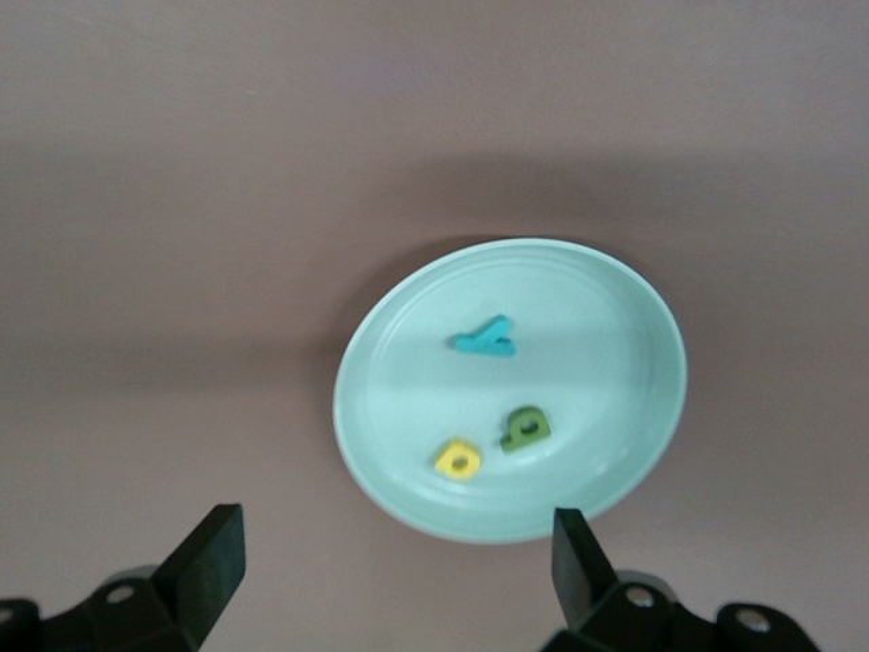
1. Which direction along each gripper axis, and how far, to get the fingertips on the blue plate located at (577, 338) (centimetres)?
9 centimeters right, then 4 centimeters up, then 14 centimeters forward
